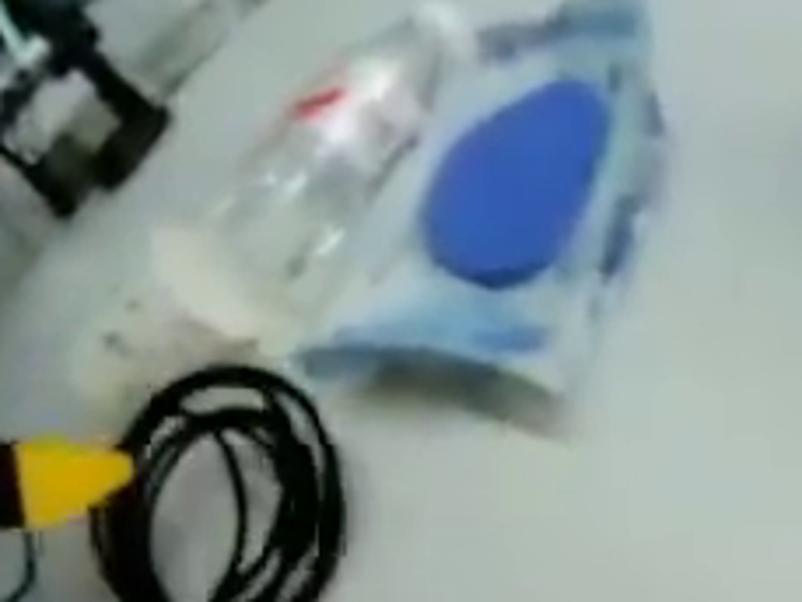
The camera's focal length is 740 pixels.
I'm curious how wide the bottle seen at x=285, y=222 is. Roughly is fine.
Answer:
6 centimeters
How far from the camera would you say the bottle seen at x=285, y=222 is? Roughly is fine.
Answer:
33 centimeters
